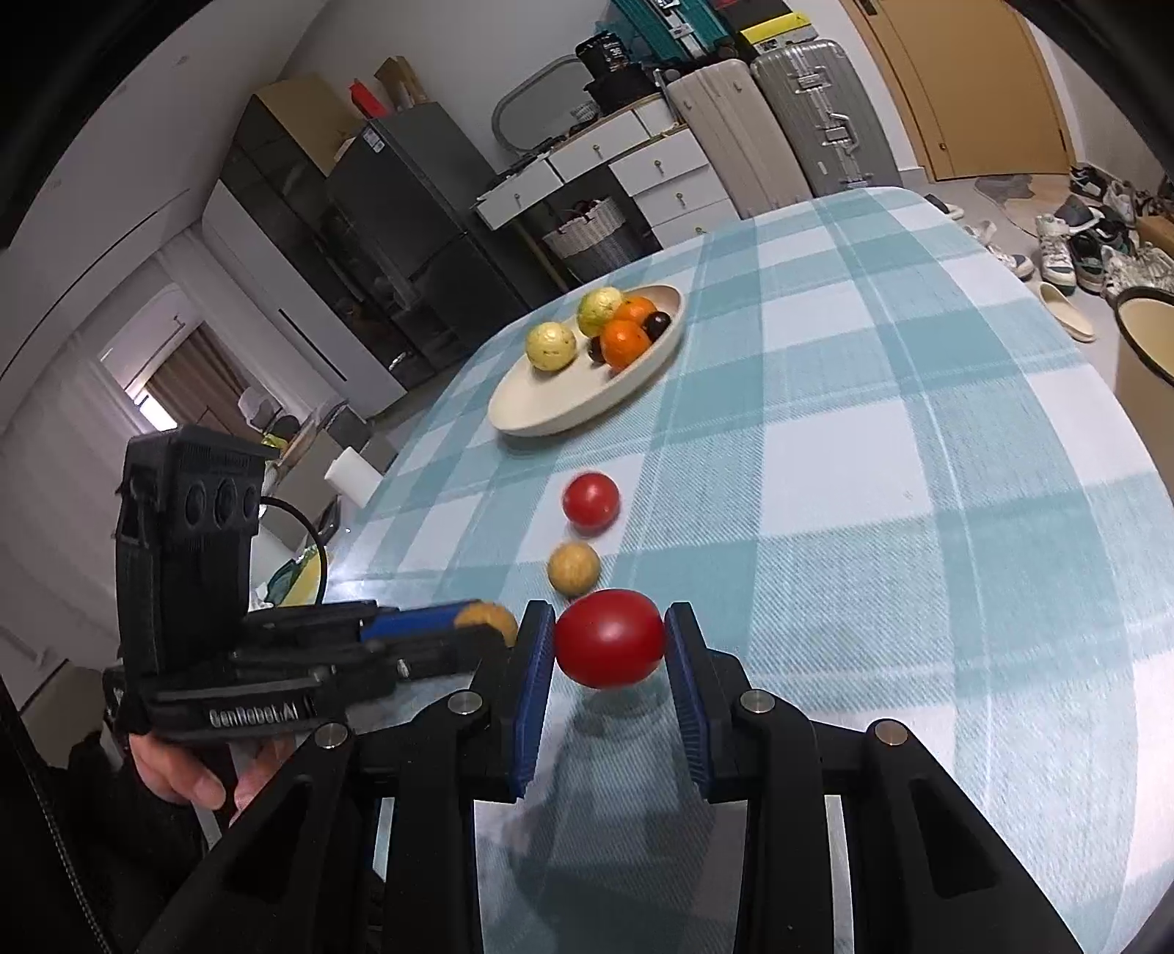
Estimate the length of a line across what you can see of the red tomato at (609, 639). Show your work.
Physical size ≈ 2.7 cm
Edge pixels: (603, 590), (615, 686)
Size in pixels = √((615 − 603)² + (686 − 590)²) = 97 px
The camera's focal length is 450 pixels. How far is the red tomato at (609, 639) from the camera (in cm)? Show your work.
Depth = focal length × physical size / size in pixels = 450 × 2.7 / 97 = 12.5 cm
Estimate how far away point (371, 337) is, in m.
2.609
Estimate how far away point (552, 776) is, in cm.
16.4
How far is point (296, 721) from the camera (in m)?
0.102
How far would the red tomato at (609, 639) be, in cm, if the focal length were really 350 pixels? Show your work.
Depth = focal length × physical size / size in pixels = 350 × 2.7 / 97 = 9.7 cm
